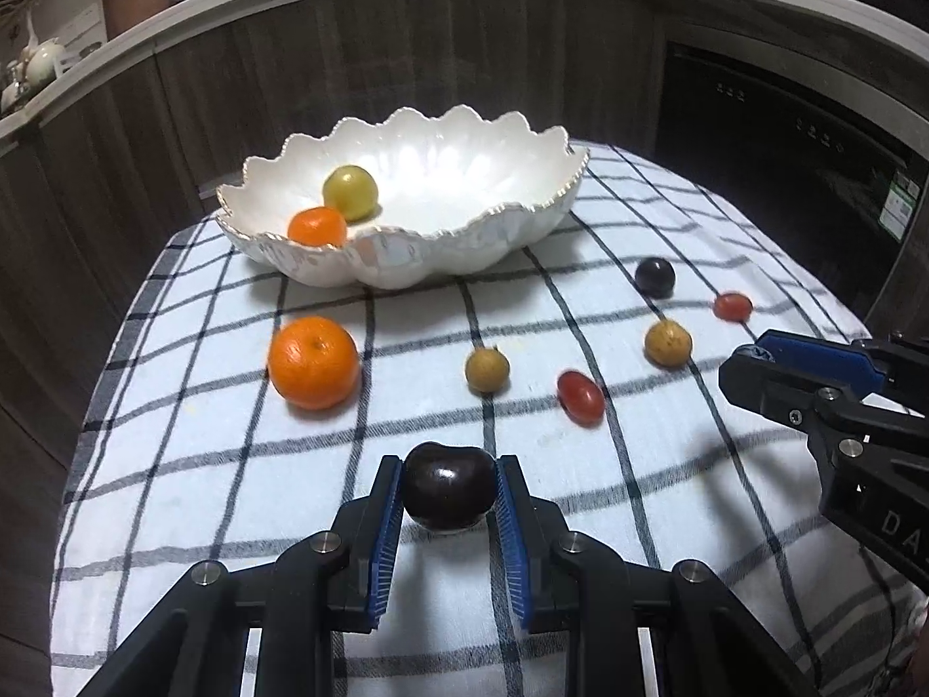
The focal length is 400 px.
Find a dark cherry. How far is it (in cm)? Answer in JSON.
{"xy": [448, 486], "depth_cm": 10.5}
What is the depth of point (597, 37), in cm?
55.6
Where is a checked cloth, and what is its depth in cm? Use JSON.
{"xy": [204, 444], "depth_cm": 18.5}
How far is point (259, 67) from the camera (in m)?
0.513
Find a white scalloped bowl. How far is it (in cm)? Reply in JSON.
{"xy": [454, 247], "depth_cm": 20.4}
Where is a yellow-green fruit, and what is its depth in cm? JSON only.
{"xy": [350, 193], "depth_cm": 29.4}
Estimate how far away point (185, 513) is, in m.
0.157
